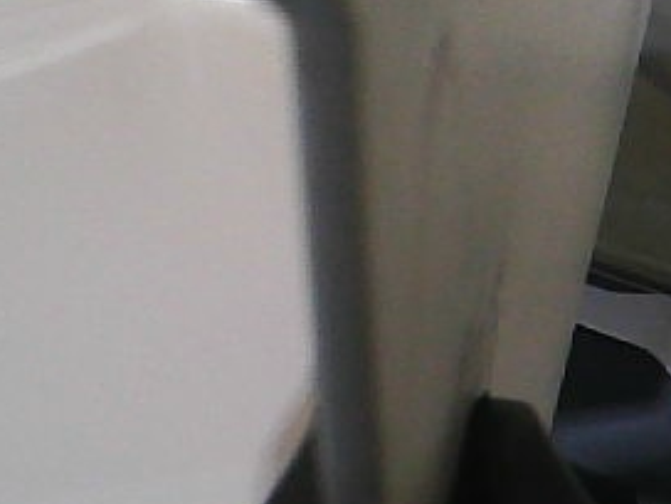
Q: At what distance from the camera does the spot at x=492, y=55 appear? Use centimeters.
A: 12.9
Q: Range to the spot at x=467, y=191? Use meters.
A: 0.124
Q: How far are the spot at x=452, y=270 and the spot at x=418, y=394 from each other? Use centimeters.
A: 1.4
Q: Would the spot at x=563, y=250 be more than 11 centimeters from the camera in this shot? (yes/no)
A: yes
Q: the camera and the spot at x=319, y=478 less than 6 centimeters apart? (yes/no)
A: no
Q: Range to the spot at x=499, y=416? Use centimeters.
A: 11.1
